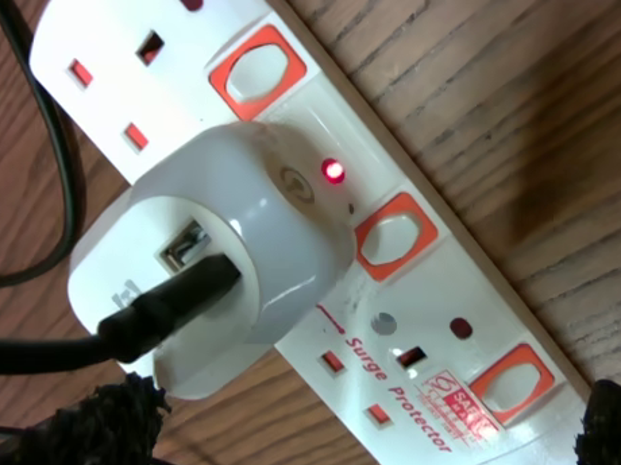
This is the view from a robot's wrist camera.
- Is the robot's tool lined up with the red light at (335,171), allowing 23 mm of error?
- No.
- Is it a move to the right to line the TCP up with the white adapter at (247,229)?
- No.
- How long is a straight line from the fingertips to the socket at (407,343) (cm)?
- About 3.2 cm from the socket at (407,343).
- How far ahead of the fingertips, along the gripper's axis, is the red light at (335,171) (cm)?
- 3.9 cm or so.
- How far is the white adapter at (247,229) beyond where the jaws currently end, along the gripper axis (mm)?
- The white adapter at (247,229): 8 mm.
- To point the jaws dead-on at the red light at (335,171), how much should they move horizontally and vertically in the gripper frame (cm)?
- It's 1.1 cm to the left and 4.0 cm up in the gripper's frame.
